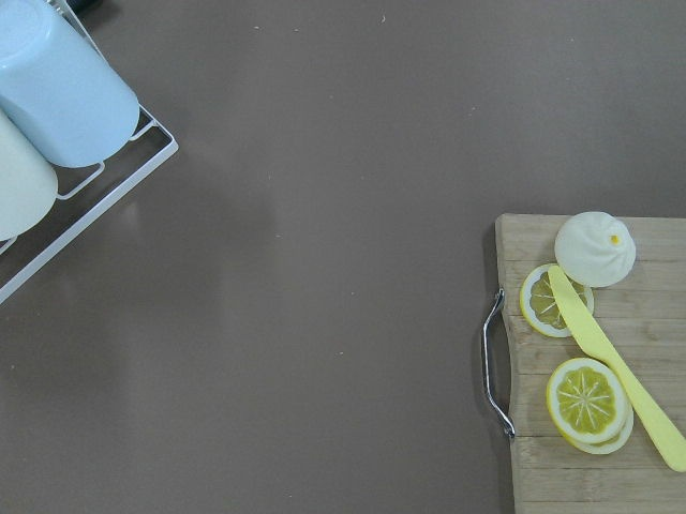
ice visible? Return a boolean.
false
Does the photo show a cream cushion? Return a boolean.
false
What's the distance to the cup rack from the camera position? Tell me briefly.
Approximately 413 mm.
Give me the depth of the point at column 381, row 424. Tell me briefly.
Its depth is about 379 mm.
